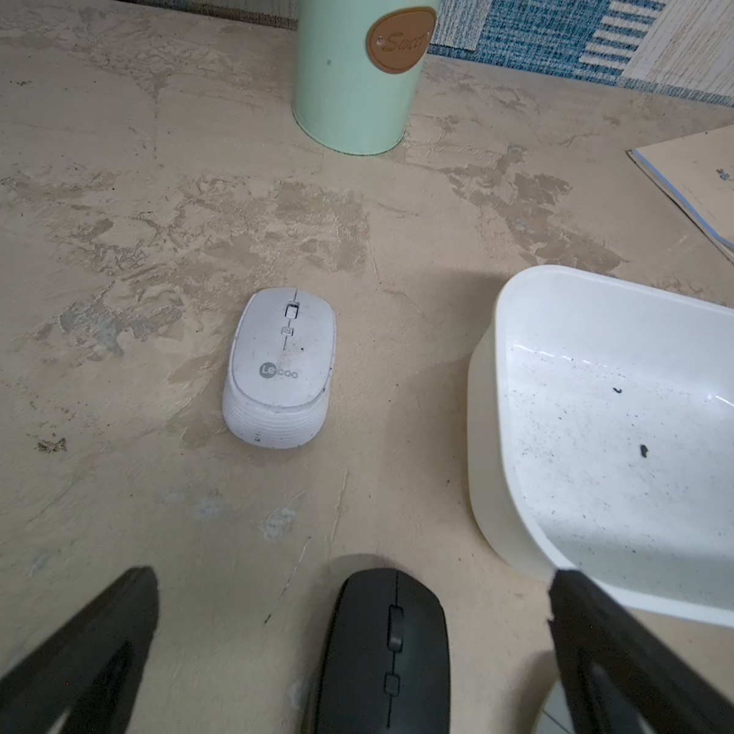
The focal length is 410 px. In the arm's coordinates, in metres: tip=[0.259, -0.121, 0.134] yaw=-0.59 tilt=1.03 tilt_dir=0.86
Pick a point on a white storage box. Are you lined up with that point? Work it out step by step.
White storage box: pixel (679, 477)
Spot straight below the gripper: (309, 607)
Gap right in the picture: about 0.231 m
Gap up in the picture: about 0.068 m
Picture right, in the arm's axes = (cos(yaw), sin(yaw)) = (cos(-0.59), sin(-0.59)) = (0.831, -0.556)
Picture up, in the arm's axes = (-sin(yaw), cos(yaw)) = (0.556, 0.831)
Move = gap right * picture right + gap up * picture up = 0.231 * (0.831, -0.556) + 0.068 * (0.556, 0.831) = (0.230, -0.072) m
Goal = tip + move = (0.259, -0.121) + (0.230, -0.072) = (0.489, -0.193) m
Distance to move = sqrt(0.230^2 + (-0.072)^2) = 0.241 m
Lined up (within 0.02 m)? 0.241 >= 0.02, so no
